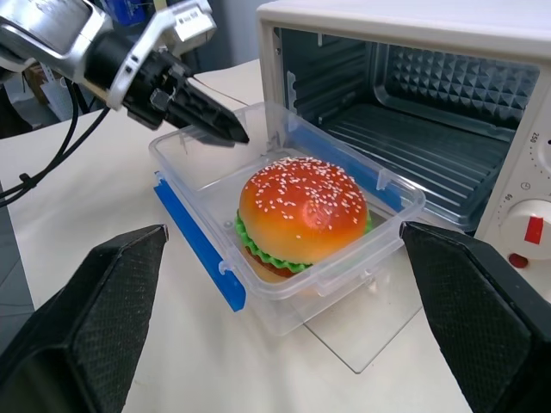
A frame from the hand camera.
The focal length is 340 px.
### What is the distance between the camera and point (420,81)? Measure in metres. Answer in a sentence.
Relative to the camera, point (420,81) sits at a depth of 0.436 m.

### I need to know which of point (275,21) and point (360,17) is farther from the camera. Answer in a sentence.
Between point (275,21) and point (360,17), the object deeper in the scene is point (275,21).

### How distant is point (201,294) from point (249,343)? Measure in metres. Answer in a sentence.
As the crow flies, point (249,343) to point (201,294) is 0.063 m.

